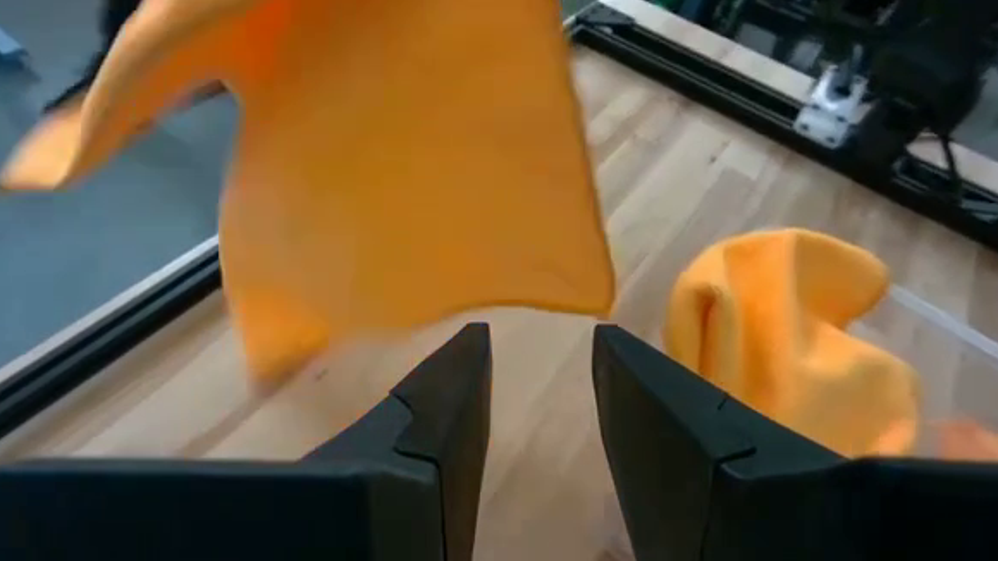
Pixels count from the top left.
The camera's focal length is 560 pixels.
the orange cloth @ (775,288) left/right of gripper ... right
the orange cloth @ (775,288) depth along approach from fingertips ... 5.9 inches
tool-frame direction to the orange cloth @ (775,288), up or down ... down
